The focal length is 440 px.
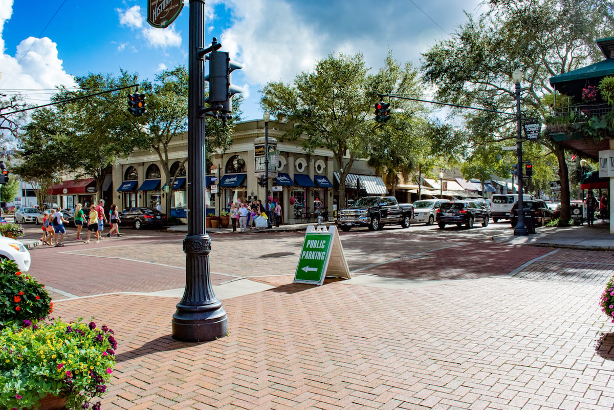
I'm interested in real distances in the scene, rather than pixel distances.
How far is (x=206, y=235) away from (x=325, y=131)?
25.7m

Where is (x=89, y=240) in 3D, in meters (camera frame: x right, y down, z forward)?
(-10.29, 1.68, 20.95)

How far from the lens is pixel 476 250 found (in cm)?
1478

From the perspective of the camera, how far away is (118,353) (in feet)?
16.4

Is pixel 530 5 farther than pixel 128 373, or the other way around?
pixel 530 5

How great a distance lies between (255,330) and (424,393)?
8.67ft

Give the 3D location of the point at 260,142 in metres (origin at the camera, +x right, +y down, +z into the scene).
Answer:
(-3.10, -4.19, 29.66)

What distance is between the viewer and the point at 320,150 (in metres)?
37.0

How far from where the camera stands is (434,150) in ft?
85.0

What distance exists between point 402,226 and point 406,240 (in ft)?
29.0

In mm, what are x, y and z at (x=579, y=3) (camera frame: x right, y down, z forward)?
(13384, -9872, 21734)

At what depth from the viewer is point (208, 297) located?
5.49m

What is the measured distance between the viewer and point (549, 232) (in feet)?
69.9

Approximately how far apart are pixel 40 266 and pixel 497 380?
1236cm

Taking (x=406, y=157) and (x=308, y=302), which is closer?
(x=308, y=302)

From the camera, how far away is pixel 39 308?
4.39 meters

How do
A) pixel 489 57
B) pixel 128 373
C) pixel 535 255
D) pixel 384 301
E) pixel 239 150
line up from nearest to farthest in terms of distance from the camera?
1. pixel 128 373
2. pixel 384 301
3. pixel 535 255
4. pixel 489 57
5. pixel 239 150

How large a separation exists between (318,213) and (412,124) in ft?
29.7

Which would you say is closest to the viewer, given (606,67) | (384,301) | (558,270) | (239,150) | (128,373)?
(128,373)

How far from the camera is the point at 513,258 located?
12.9m

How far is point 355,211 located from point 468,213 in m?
6.85

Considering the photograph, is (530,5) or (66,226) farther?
(66,226)

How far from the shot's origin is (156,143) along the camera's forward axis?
30156 mm
